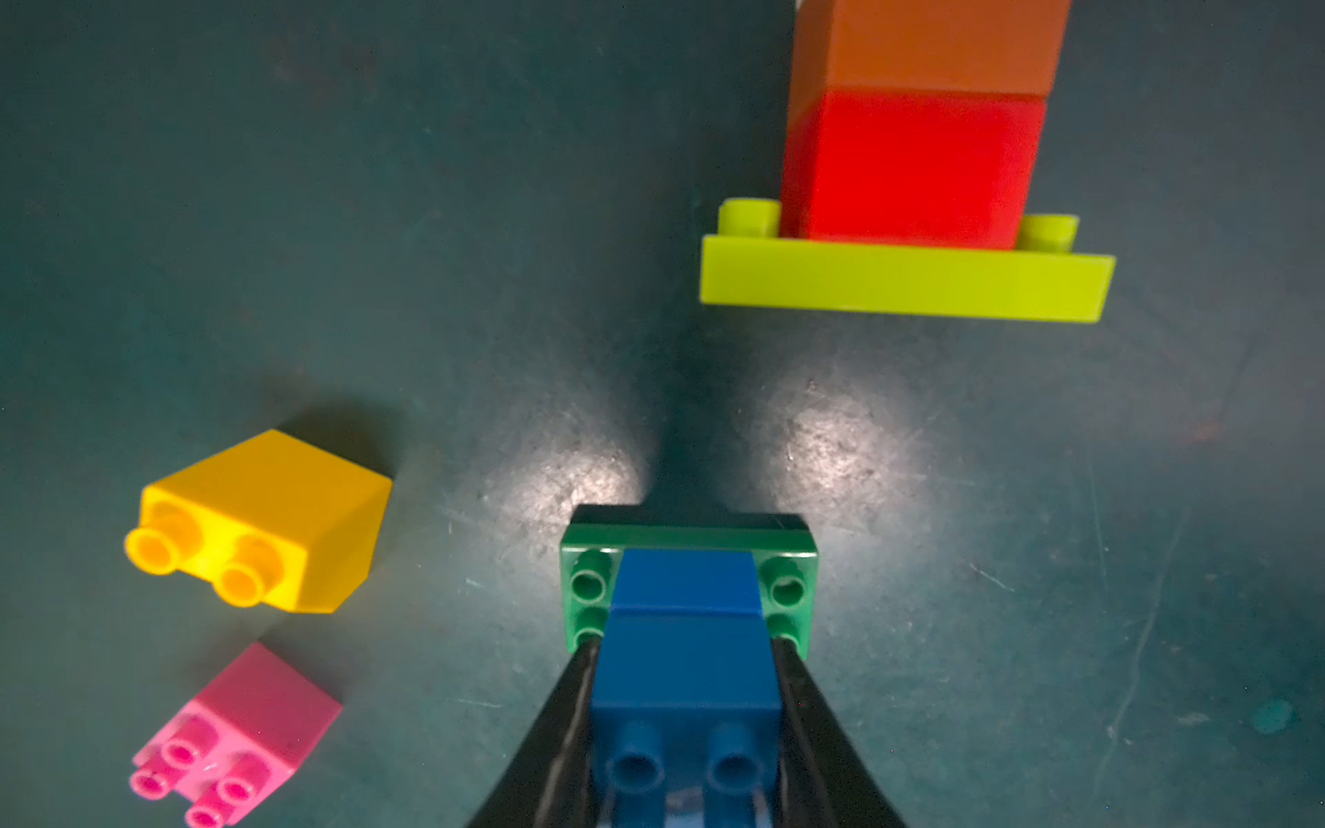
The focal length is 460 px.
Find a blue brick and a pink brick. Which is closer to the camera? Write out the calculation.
Blue brick: at (673, 582), depth ≈ 9.9 cm
Pink brick: at (241, 737), depth ≈ 12.6 cm
Depths: 9.9 < 12.6
Closer to the camera: blue brick
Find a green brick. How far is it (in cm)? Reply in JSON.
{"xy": [784, 550], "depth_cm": 11.4}
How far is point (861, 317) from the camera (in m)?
0.107
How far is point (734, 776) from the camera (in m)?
0.074
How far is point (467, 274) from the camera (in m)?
0.107
